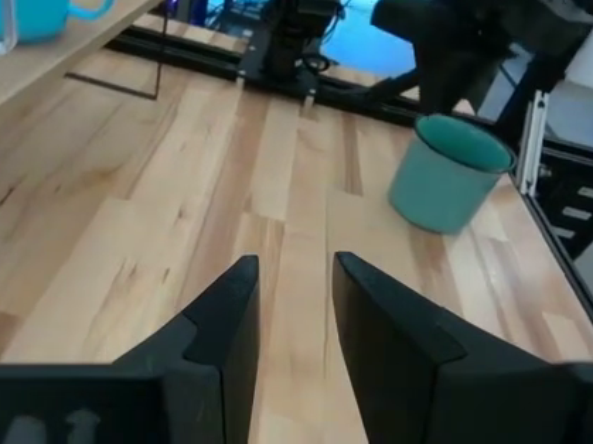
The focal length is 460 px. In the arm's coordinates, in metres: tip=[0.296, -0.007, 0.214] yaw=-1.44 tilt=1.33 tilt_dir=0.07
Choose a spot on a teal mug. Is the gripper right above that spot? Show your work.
Teal mug: pixel (456, 161)
Going straight down, the gripper lands: below the image
Error right in the image ~ 0.220 m
Error up in the image ~ 0.313 m
Image right, in the arm's axes = (cos(yaw), sin(yaw)) = (cos(-1.44), sin(-1.44)) = (0.130, -0.991)
Image up, in the arm's axes = (-sin(yaw), cos(yaw)) = (0.991, 0.130)
Move = error right * image right + error up * image up = 0.220 * (0.130, -0.991) + 0.313 * (0.991, 0.130) = (0.339, -0.177) m
Target = tip + move = (0.296, -0.007) + (0.339, -0.177) = (0.635, -0.184) m
Distance to move = sqrt(0.339**2 + (-0.177)**2) = 0.382 m
Lined up (within 0.02 m)? 0.382 >= 0.02, so no
